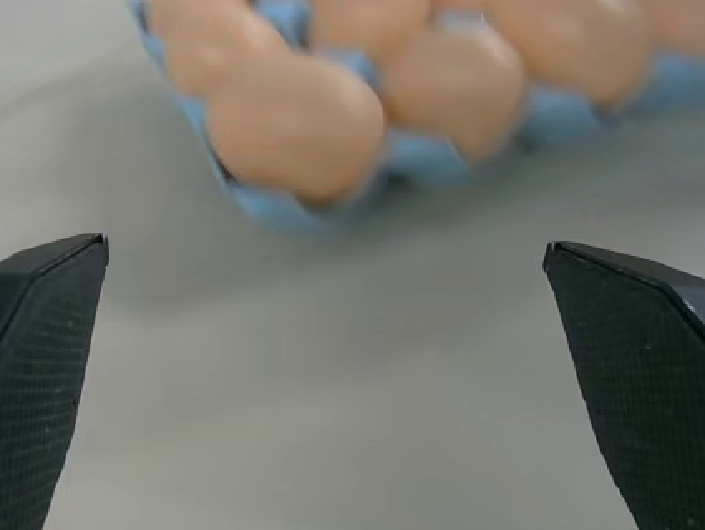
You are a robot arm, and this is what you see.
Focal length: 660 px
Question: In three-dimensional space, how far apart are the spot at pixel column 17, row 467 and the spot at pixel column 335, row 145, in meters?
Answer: 0.120 m

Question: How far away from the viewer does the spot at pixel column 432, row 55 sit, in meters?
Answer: 0.187 m

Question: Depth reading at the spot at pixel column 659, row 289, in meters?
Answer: 0.078 m

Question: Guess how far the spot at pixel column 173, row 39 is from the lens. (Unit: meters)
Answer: 0.206 m

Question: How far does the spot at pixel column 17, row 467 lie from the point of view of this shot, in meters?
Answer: 0.066 m

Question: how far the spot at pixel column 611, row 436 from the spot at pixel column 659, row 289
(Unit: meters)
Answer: 0.023 m

